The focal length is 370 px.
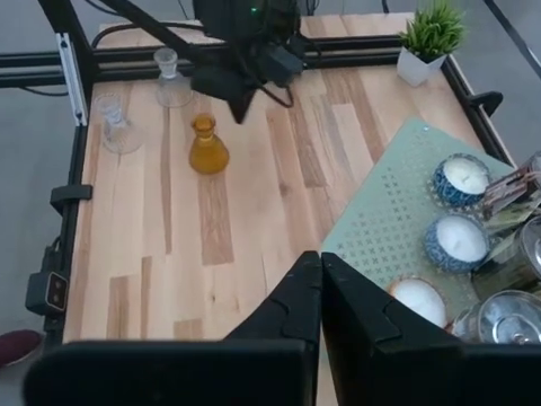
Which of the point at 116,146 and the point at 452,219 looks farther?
the point at 116,146

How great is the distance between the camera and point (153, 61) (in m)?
0.76

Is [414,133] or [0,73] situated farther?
[0,73]

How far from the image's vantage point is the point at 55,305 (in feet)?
1.58

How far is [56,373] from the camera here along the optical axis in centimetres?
3.5

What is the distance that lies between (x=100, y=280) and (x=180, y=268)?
0.11 meters

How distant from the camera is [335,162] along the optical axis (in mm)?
646

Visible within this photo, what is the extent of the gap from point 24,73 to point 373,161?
68.7 cm

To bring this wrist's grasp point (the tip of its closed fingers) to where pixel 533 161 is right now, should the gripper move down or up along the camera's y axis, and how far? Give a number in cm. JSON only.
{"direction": "up", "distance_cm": 6.1}

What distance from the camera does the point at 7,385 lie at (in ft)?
3.90

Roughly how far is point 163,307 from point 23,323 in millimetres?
1116

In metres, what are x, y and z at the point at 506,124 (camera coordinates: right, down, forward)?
(1.282, -0.425, 1.921)

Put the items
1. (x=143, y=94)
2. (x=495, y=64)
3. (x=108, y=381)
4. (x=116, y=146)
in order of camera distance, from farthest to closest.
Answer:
(x=495, y=64) → (x=143, y=94) → (x=116, y=146) → (x=108, y=381)

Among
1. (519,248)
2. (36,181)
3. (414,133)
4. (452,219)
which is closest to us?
(519,248)

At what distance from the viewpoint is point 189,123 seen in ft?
2.23

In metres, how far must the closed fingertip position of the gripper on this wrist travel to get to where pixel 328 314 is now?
0.02

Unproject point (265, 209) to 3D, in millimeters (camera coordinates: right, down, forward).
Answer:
(-8, 10, 594)

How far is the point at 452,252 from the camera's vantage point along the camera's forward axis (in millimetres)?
369

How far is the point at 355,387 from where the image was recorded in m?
0.07

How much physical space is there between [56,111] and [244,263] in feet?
5.50

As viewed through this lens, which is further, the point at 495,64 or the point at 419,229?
the point at 495,64

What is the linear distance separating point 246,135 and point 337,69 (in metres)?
0.27

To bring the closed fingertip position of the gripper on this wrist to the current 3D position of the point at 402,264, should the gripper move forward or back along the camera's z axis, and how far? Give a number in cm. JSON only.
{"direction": "forward", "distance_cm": 28.3}

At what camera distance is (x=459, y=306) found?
37.1 centimetres

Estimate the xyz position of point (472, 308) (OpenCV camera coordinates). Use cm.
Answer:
(17.0, 8.9, 29.8)

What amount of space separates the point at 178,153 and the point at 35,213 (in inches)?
47.07

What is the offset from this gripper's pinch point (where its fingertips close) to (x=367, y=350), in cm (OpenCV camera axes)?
(0.2, 0.6, -4.7)
